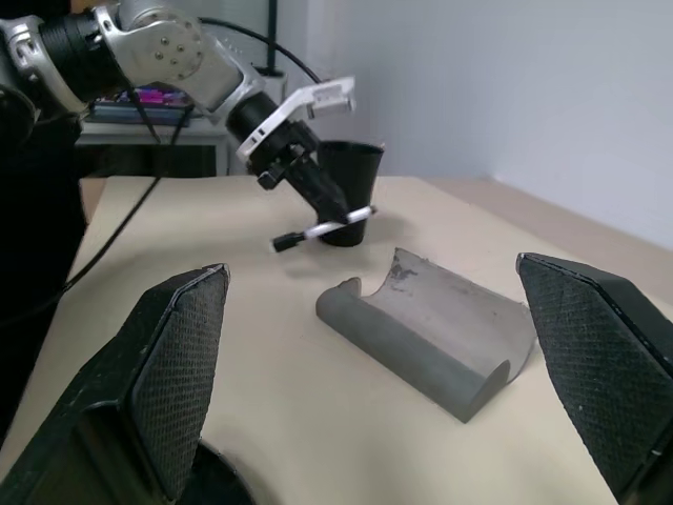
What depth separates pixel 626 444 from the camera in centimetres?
6.6

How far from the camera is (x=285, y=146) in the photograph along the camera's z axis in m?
0.369

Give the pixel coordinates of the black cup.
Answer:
(351, 179)

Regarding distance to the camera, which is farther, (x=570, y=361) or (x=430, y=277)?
(x=430, y=277)

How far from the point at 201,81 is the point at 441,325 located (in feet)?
0.965

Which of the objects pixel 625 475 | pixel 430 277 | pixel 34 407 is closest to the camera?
pixel 625 475

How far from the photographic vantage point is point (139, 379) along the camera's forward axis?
0.194 ft

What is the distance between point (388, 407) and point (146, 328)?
24.8 centimetres

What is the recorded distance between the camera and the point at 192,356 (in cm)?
7.7

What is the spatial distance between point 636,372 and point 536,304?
0.103ft

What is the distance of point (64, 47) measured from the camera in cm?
29.2

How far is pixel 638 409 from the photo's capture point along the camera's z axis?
63mm

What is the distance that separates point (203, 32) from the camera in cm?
32.7

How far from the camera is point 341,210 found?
1.302 ft

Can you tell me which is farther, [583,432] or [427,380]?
[427,380]

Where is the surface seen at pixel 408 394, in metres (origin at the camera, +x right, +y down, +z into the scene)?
(0.056, 0.103, 0.298)

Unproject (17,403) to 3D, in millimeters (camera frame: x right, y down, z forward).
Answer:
(-202, 98, 263)

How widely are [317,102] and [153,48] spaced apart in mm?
138
